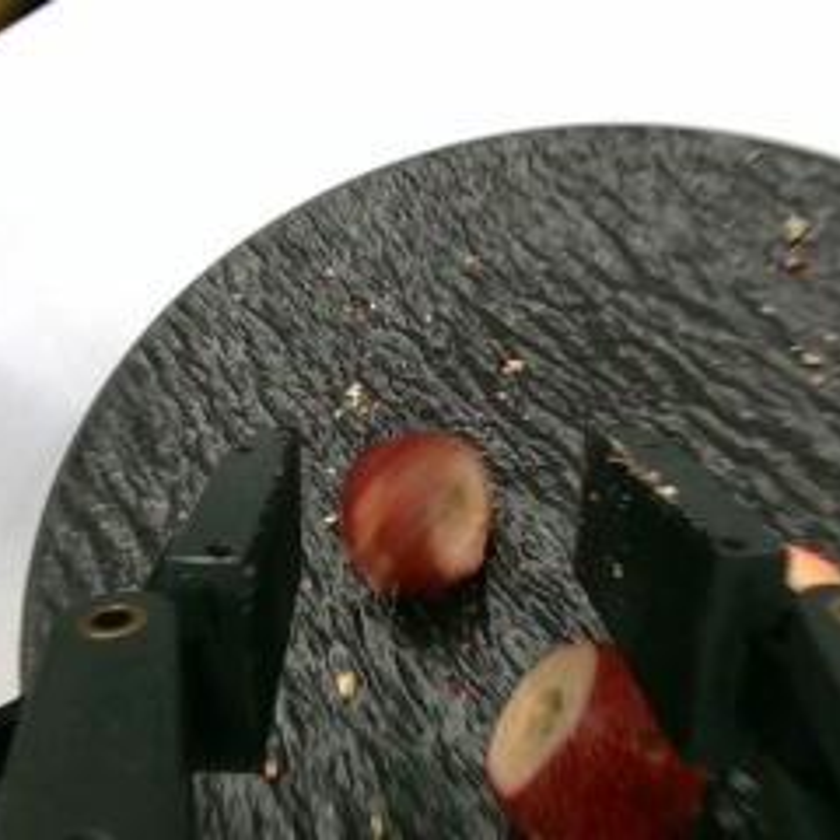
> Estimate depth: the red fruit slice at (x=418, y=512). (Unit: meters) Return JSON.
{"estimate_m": 0.14}
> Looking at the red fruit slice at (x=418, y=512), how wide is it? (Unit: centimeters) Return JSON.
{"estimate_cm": 3}
